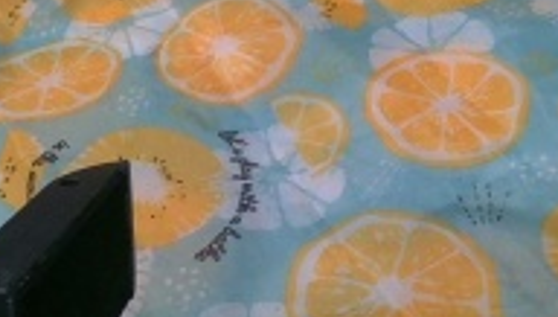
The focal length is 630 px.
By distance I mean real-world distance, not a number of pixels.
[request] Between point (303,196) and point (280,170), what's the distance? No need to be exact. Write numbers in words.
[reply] twelve millimetres
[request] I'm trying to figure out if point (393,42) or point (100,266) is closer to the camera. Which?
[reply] point (100,266)
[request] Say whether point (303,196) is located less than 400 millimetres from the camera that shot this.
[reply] yes
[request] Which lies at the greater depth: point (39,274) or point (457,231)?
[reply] point (457,231)
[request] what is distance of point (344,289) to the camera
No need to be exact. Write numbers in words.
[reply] one hundred sixty-seven millimetres
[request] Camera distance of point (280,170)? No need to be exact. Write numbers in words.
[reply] one hundred ninety-two millimetres
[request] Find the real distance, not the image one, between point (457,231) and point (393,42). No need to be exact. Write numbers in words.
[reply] seventy-seven millimetres
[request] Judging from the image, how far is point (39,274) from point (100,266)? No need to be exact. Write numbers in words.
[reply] seventeen millimetres
